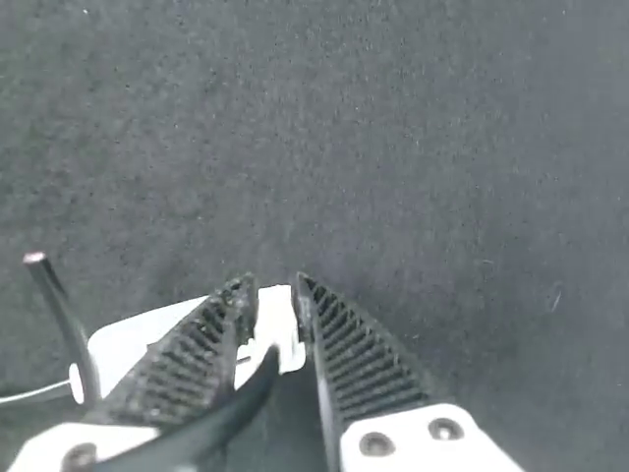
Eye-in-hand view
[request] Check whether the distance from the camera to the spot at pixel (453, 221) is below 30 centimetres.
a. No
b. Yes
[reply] b
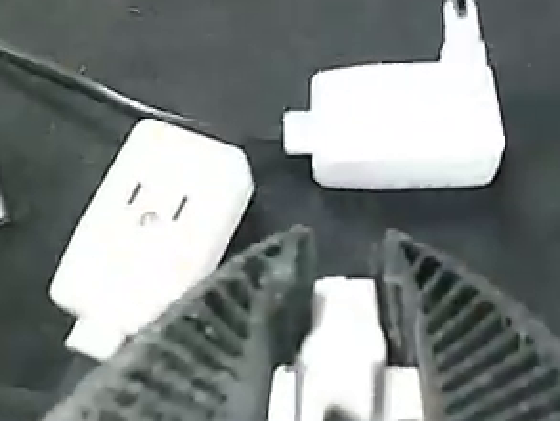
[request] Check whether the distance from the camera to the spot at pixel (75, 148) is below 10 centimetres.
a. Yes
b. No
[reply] b
